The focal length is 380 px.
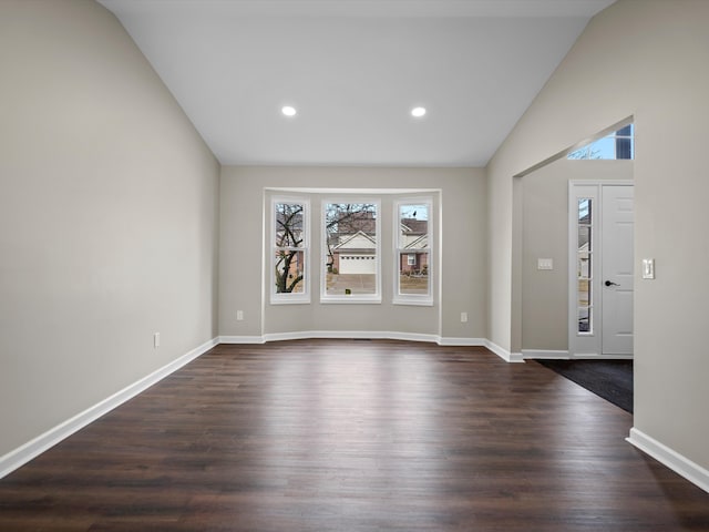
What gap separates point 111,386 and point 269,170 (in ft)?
11.1

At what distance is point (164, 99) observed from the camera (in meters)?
3.71

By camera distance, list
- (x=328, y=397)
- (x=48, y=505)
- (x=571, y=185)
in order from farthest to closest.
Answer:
1. (x=571, y=185)
2. (x=328, y=397)
3. (x=48, y=505)

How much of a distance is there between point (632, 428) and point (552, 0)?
3.07 m

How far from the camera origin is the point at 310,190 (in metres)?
5.53

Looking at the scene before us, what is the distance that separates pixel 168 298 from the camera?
3822 mm

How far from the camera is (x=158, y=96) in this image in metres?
3.60

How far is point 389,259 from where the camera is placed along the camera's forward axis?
5.81 m

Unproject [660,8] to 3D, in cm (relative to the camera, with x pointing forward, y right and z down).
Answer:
(224, 183, -154)

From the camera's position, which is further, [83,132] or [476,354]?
[476,354]

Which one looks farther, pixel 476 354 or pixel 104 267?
pixel 476 354

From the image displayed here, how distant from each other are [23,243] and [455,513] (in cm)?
268

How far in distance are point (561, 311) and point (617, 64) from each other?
2.93 metres

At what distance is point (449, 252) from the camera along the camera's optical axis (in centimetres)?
531

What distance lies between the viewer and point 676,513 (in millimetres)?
1722

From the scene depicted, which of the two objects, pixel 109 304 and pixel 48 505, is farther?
pixel 109 304

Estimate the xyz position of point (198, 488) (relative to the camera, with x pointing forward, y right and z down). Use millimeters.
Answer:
(1879, -780, 1112)

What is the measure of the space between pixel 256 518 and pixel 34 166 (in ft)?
7.48

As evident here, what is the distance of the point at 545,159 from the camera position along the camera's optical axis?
365 centimetres

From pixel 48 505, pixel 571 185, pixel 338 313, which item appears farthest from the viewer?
pixel 338 313

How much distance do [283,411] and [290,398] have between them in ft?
0.95

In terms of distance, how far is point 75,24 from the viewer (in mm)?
2521

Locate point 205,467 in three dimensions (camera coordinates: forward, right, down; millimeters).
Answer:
(2076, -825, 1113)
